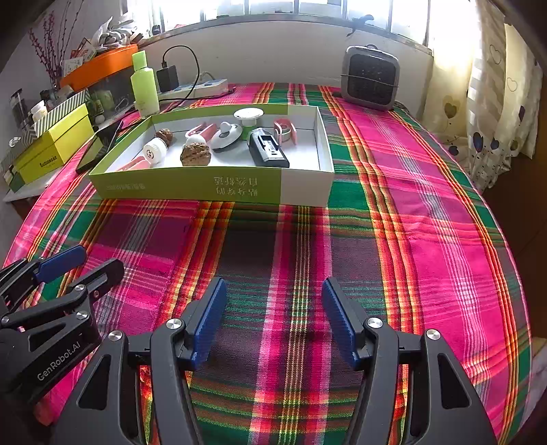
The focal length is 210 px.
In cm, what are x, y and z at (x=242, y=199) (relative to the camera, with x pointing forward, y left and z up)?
(16.7, 2.3, 2.5)

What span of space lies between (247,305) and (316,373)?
57mm

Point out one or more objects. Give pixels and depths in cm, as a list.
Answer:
- small grey heater (371,82): 30.2 cm

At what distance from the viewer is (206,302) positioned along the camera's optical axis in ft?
0.292

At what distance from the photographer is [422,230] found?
149mm

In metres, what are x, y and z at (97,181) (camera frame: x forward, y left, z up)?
(0.159, 0.181, 0.050)

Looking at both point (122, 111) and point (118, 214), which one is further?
point (122, 111)

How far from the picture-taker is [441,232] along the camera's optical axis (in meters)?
0.148

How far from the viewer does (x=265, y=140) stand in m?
0.197

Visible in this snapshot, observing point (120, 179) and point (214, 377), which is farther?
point (120, 179)

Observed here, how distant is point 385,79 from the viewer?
0.284m

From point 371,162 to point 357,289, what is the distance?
155mm

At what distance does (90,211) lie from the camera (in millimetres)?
173

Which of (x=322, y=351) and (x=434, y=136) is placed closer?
(x=322, y=351)

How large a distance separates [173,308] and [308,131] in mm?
245

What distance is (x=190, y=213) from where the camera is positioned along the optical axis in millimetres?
165

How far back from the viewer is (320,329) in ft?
0.354

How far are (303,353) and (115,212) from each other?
206 mm
